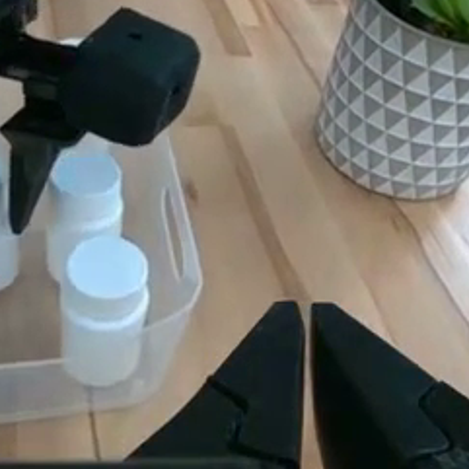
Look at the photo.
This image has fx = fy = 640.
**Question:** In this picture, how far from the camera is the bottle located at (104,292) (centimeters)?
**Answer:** 26.8

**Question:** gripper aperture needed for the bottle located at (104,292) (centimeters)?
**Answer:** 3.8

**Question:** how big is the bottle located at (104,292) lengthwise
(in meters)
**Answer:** 0.071

